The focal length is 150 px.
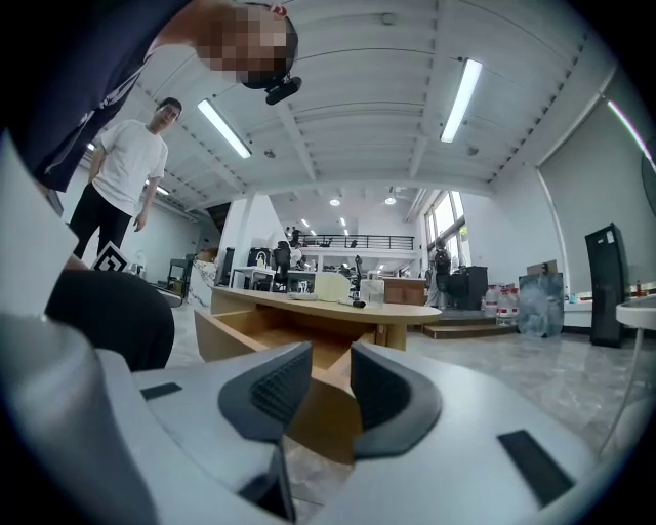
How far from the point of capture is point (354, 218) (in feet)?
21.37

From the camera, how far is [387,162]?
2.57 metres

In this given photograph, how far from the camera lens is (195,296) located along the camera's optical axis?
2.31 m

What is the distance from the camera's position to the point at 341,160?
2671 millimetres

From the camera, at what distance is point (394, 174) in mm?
2719

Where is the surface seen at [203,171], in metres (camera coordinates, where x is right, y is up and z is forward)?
(-3.056, 2.230, 2.761)

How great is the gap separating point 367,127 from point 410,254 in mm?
5102

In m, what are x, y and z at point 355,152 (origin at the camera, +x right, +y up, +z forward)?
(0.442, 2.039, 2.435)

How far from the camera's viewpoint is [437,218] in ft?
18.30

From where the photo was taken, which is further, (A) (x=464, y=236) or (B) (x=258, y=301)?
(A) (x=464, y=236)

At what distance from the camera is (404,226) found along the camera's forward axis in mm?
5995

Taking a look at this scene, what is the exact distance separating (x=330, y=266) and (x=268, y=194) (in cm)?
427.2

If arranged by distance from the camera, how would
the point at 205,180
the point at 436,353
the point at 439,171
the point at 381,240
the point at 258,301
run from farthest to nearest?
the point at 381,240, the point at 205,180, the point at 439,171, the point at 436,353, the point at 258,301

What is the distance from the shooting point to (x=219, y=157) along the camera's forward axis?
2470mm

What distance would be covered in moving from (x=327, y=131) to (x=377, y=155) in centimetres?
99.8

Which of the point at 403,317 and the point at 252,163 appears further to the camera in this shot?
the point at 252,163

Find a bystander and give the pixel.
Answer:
(128, 175)

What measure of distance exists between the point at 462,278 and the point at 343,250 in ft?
14.96
